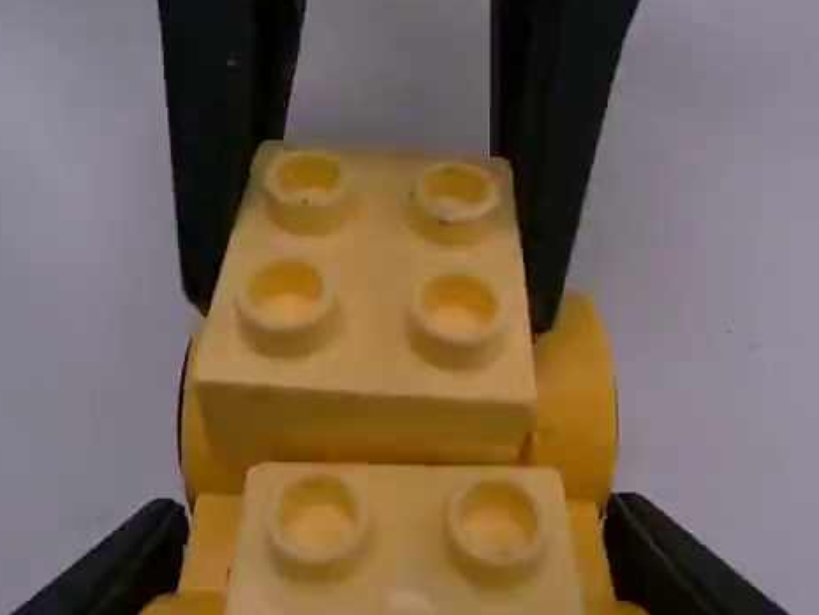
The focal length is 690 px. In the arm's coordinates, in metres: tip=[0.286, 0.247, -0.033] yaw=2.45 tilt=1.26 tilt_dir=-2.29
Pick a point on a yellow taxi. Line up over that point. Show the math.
Yellow taxi: pixel (370, 418)
Going straight down, the gripper lands at: (403, 538)
Offset right in the image ~ -0.004 m
Offset up in the image ~ -0.005 m (measured in the arm's xy plane; from this camera angle, the point appears above the landing spot)
Image right, in the arm's axes = (cos(yaw), sin(yaw)) = (cos(2.45), sin(2.45)) = (-0.770, 0.638)
Image up, in the arm's axes = (-sin(yaw), cos(yaw)) = (-0.638, -0.770)
Move = offset right * image right + offset up * image up = -0.004 * (-0.770, 0.638) + (-0.005) * (-0.638, -0.770) = (0.006, 0.001) m
New position = tip + move = (0.286, 0.247) + (0.006, 0.001) = (0.292, 0.248) m
Distance to move = sqrt(0.006**2 + 0.001**2) = 0.006 m
Lined up before the move (within 0.02 m)? 0.006 < 0.02, so yes
